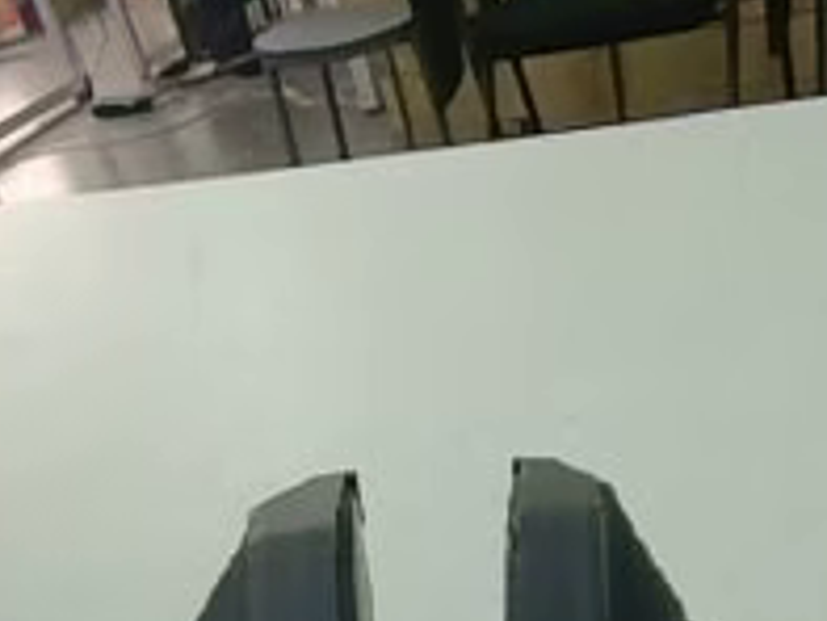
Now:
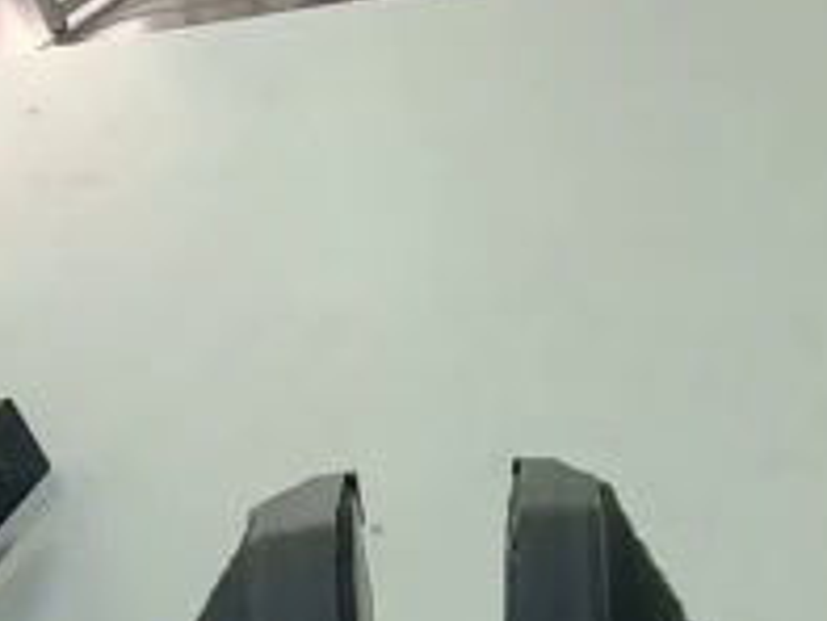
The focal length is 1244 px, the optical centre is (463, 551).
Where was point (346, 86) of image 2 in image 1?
[267, 254]
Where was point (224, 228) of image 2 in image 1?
[152, 395]
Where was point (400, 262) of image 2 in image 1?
[324, 432]
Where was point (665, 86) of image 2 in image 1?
[568, 265]
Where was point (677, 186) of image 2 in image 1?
[583, 364]
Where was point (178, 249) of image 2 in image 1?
[106, 415]
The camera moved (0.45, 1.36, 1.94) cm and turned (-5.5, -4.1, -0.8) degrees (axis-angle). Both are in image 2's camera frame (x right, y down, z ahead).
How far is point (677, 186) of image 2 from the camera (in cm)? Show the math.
Match in image 1: (583, 364)
Lens distortion: small
Without the rotation = (583, 364) rotated by (5.5, 4.1, 0.8) degrees = (680, 240)
Shift in y = 240 - 186 = 54 px
Pixels from centre = 240 - 551 = -311 px
Depth = (focal length * move down - pixels from centre * move ahead) / shift = (1244 * 1.36 - (-311) * 1.94) / 54 = (1691.84 - (-603.34)) / 54 = 2295.18 / 54 = 42.5 cm
